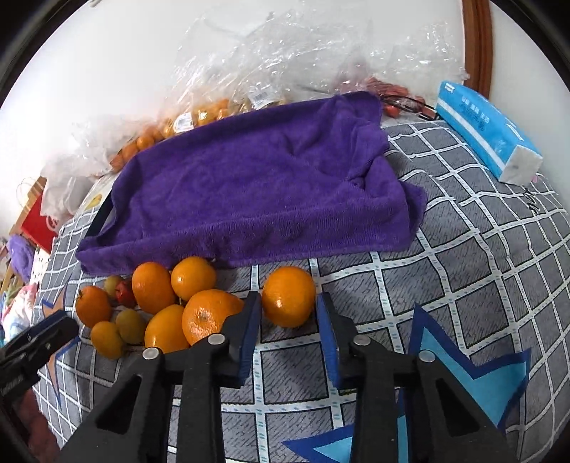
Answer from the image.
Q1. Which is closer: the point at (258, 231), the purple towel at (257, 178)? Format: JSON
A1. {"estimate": "point at (258, 231)"}

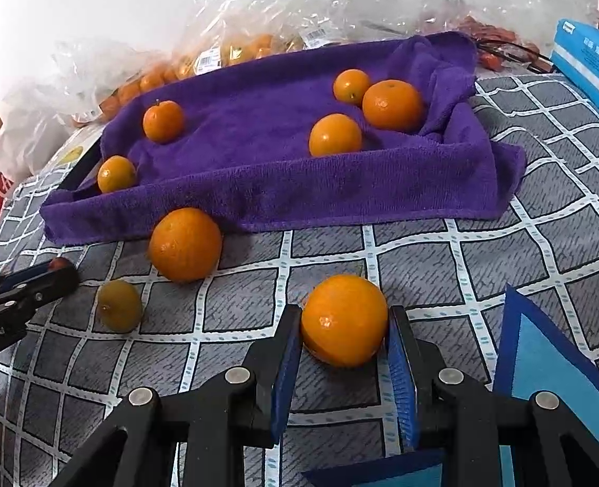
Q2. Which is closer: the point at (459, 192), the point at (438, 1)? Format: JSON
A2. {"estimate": "point at (459, 192)"}

